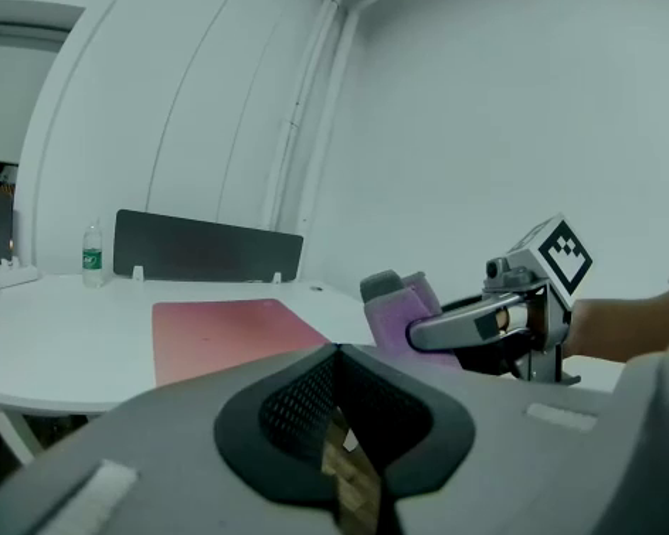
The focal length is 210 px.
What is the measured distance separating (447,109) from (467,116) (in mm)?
111

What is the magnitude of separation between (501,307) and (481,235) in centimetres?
78.2

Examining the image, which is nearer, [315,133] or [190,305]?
[190,305]

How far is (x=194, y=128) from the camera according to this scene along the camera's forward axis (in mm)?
706

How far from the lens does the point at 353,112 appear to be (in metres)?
1.14

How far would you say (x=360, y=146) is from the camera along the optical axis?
3.605ft

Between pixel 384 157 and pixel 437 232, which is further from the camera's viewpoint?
pixel 384 157

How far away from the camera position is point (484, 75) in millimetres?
659

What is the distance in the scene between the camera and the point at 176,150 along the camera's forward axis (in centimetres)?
69.0

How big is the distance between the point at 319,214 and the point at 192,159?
707 mm

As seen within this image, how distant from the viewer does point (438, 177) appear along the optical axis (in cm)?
85.6

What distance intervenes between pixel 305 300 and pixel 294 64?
1.28 m

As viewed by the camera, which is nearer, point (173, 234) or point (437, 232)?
point (173, 234)

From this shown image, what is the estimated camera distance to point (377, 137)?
1.04 meters

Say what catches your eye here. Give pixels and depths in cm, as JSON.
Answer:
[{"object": "cloth", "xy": [398, 307], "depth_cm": 18.9}]

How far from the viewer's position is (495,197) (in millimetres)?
715

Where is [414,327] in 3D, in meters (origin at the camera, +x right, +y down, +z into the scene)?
(0.068, 0.052, 0.175)

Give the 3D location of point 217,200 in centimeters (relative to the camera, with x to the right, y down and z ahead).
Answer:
(-53.9, -30.1, 87.8)
